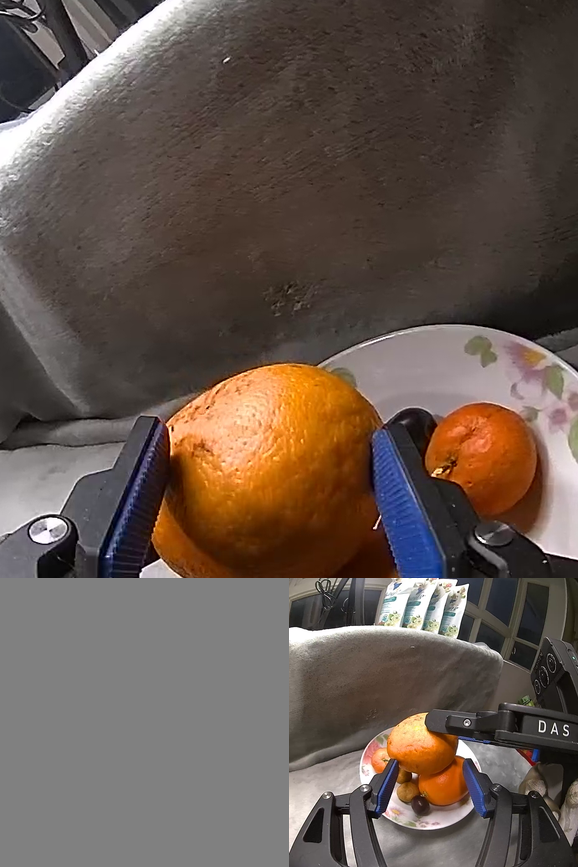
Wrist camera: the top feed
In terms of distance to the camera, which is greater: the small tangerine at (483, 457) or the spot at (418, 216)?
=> The spot at (418, 216)
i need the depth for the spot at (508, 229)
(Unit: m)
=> 0.177 m
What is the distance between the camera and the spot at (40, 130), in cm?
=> 19.2 cm
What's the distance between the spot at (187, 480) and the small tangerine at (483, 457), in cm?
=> 9.8 cm
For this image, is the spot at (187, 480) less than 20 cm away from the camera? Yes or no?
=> Yes
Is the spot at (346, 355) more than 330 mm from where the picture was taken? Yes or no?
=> No
